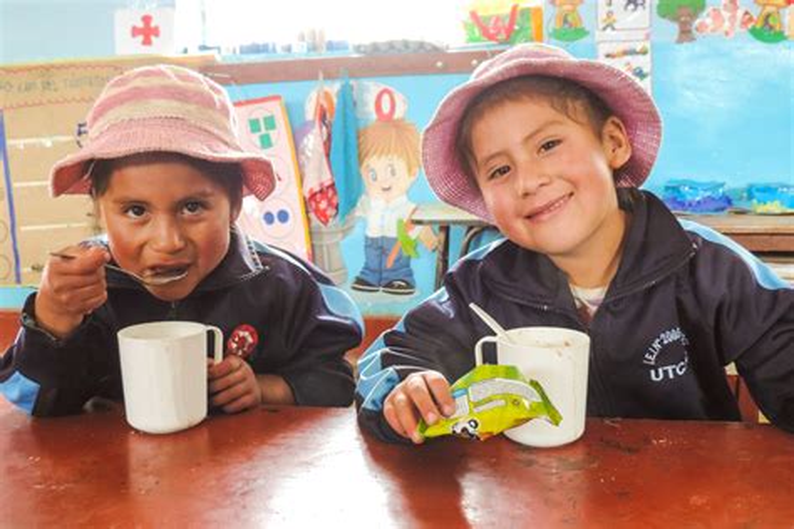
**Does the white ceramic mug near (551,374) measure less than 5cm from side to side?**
nope

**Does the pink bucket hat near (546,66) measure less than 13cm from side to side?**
nope

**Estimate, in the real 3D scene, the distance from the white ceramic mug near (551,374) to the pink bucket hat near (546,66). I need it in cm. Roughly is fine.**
41

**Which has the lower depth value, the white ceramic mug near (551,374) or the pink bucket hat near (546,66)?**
white ceramic mug

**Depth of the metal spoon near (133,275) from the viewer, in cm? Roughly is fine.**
137

